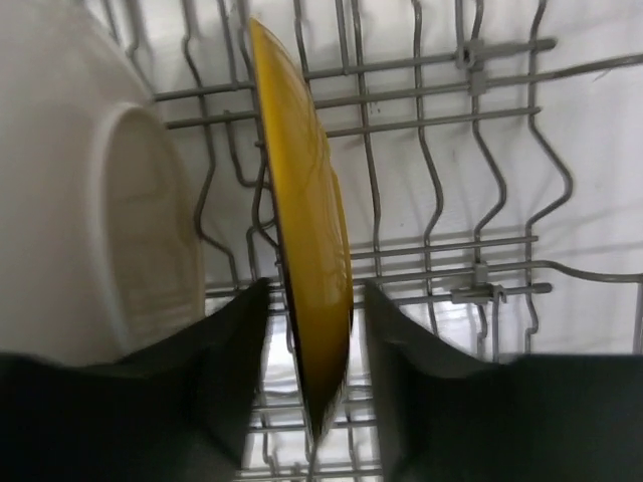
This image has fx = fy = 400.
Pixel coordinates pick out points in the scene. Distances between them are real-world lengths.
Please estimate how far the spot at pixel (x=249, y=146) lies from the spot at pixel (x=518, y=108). 5.7 in
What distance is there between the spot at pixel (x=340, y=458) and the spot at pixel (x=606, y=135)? 10.1 in
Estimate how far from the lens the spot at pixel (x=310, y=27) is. 7.8 in
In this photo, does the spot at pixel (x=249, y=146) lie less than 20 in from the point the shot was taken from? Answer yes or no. yes
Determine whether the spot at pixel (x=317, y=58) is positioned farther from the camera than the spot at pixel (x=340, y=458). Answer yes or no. no
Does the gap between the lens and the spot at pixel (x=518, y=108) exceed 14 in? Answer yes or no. no
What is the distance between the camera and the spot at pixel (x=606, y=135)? 8.2 in
